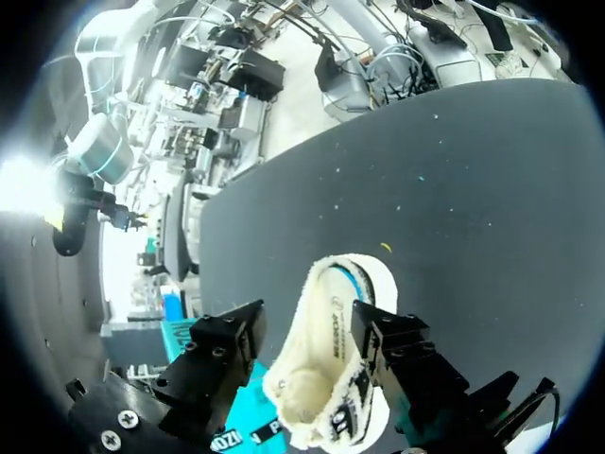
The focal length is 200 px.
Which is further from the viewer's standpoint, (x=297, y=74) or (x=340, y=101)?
(x=297, y=74)

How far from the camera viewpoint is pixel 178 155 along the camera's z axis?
2966 mm

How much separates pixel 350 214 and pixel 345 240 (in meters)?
0.028

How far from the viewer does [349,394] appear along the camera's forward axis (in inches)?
3.95

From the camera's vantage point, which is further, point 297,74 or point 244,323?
point 297,74

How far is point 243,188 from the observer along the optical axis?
0.388 m

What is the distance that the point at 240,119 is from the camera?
1593mm

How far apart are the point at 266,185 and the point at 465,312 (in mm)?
322

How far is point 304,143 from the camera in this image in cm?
26.6

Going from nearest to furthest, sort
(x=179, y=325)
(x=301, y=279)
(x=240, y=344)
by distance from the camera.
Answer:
(x=240, y=344), (x=301, y=279), (x=179, y=325)

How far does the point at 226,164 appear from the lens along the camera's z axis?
7.343 ft

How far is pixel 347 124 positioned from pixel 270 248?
206mm

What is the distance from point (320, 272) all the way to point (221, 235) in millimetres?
359

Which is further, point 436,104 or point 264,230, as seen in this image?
point 264,230

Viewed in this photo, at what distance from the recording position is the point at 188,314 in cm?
107.3

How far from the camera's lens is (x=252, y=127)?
1.671m

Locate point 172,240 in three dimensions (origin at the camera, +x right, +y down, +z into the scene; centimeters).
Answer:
(-99.3, 6.2, 121.9)

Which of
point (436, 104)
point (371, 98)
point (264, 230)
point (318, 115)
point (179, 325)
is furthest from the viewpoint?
point (318, 115)

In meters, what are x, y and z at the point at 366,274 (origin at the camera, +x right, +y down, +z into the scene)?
(0.044, 0.032, 0.144)

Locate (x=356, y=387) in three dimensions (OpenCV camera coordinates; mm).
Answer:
(33, 106, 104)

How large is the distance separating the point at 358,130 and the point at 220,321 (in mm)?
223

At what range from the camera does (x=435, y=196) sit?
0.144 m

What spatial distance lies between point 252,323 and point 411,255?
0.458ft
